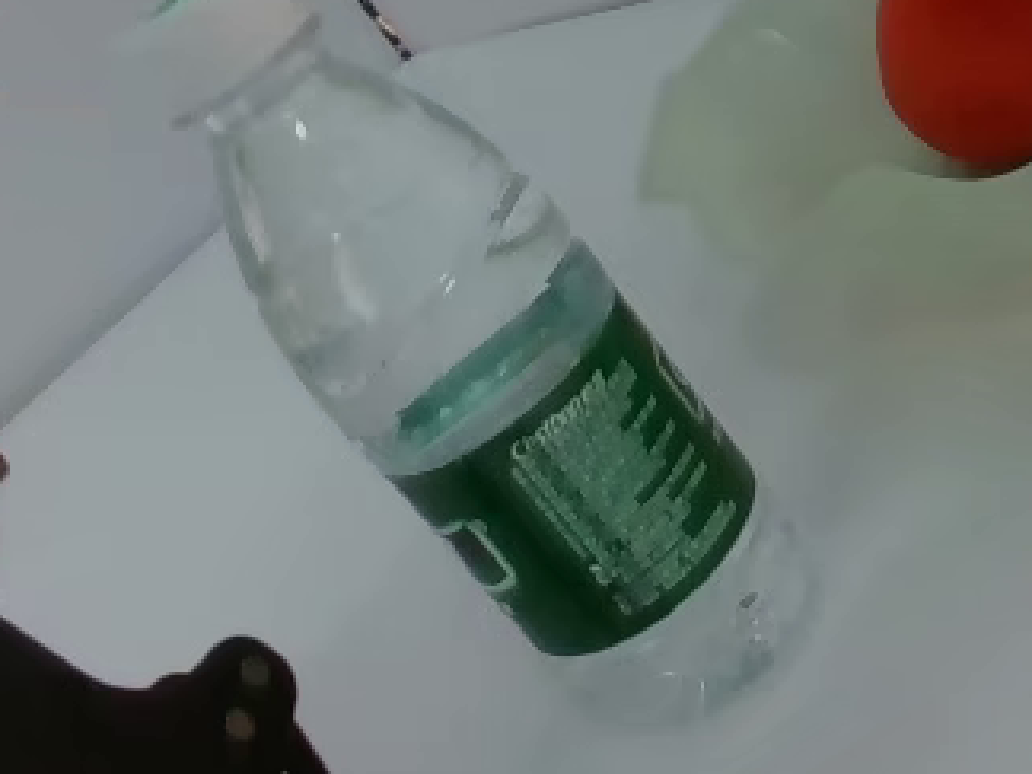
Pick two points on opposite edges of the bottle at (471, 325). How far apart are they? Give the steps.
Real size ≈ 6.0 cm
Edge pixels: (344, 435), (576, 236)
Size in pixels = sqrt((576 - 344)^2 + (435 - 236)^2) = 306 px
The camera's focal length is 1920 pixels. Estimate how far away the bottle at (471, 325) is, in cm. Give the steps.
Depth = focal length * real size / size in pixels = 1920 * 6.0 / 306 = 37.6 cm
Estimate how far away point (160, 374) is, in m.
0.802
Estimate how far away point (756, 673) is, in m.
0.399
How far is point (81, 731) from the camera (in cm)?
27.1
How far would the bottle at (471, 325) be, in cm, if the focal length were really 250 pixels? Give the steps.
Depth = focal length * real size / size in pixels = 250 * 6.0 / 306 = 4.9 cm
